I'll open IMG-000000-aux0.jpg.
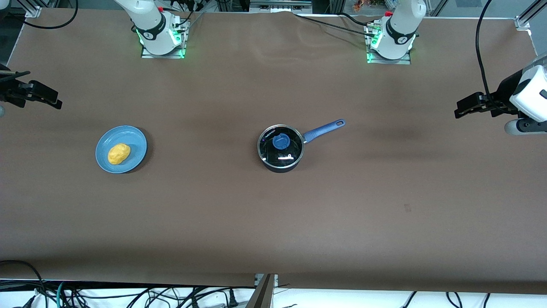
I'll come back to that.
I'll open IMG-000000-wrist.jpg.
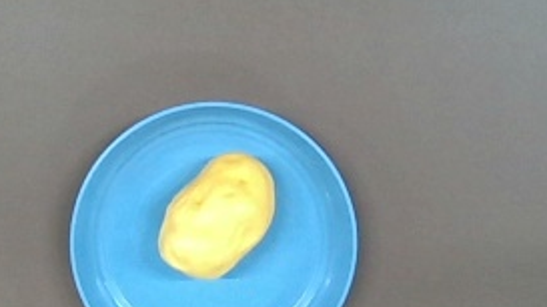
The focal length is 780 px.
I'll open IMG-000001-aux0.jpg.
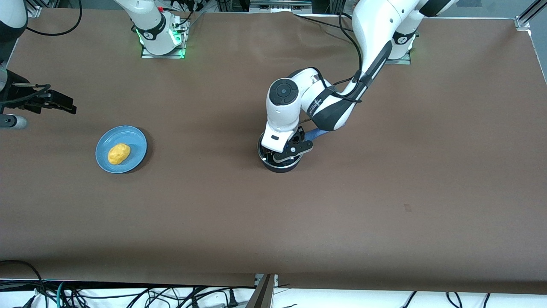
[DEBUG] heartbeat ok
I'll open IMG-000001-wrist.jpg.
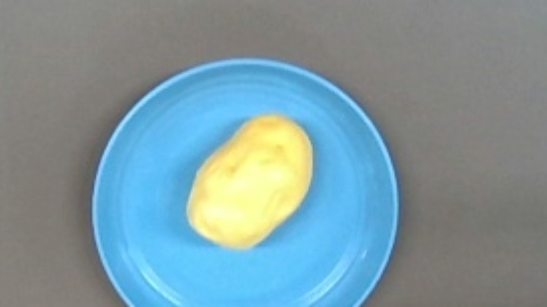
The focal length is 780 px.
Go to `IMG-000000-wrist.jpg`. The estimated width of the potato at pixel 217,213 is 5.9 cm.
